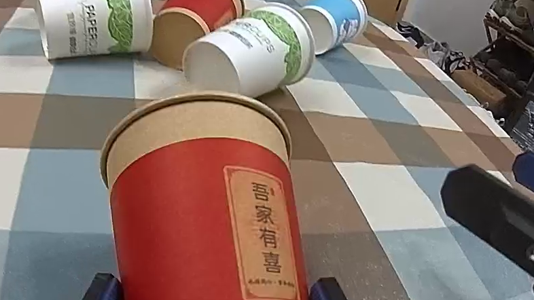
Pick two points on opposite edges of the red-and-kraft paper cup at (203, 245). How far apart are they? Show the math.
Real span ≈ 5.9 cm
Endpoints: (116, 256), (299, 234)
Apparent span = sqrt((299 - 116)^2 + (256 - 234)^2) = 184 px
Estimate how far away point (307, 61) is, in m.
0.333
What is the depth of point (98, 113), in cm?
29.8
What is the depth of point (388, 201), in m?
0.277
